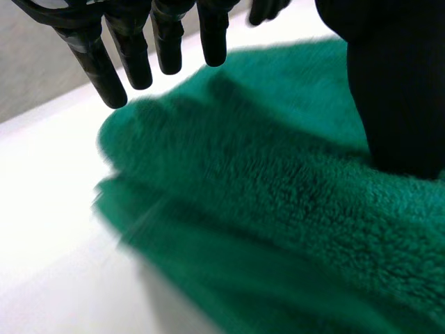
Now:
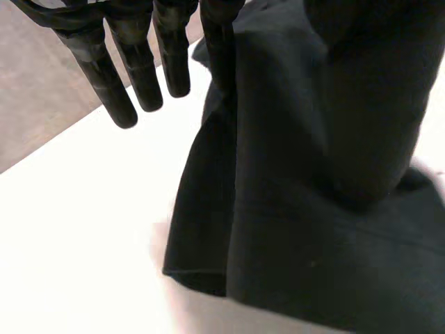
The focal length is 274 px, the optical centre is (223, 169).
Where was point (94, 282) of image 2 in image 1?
[75, 233]
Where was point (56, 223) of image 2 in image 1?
[56, 166]
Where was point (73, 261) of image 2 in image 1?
[61, 208]
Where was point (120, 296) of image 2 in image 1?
[98, 253]
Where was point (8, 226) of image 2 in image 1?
[11, 161]
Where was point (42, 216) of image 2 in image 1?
[44, 158]
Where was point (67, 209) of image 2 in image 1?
[69, 155]
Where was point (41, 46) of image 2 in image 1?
out of view
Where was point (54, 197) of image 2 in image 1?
[61, 141]
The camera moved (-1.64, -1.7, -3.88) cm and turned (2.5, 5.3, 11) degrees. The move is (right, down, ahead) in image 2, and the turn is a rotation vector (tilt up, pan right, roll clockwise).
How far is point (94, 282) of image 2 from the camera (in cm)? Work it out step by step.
Match in image 1: (75, 233)
Lens distortion: small
With the camera's turn undone = (75, 233) rotated by (-2.5, -5.3, -11) degrees = (56, 281)
Shift in x = 56 − 94 = -38 px
Pixels from centre = 56 − 223 = -167 px
Depth = (focal length × move right − pixels from centre × move ahead) / shift = (274 × (-1.64) − (-167) × (-3.88)) / (-38) = (-449.36 − 647.96) / (-38) = -1097.32 / (-38) = 28.9 cm
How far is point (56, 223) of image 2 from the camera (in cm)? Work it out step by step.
Match in image 1: (56, 166)
Lens distortion: small
With the camera's turn undone = (56, 166) rotated by (-2.5, -5.3, -11) degrees = (23, 215)
Shift in x = 23 − 56 = -33 px
Pixels from centre = 23 − 223 = -200 px
Depth = (focal length × move right − pixels from centre × move ahead) / shift = (274 × (-1.64) − (-200) × (-3.88)) / (-33) = (-449.36 − 776) / (-33) = -1225.36 / (-33) = 37.1 cm
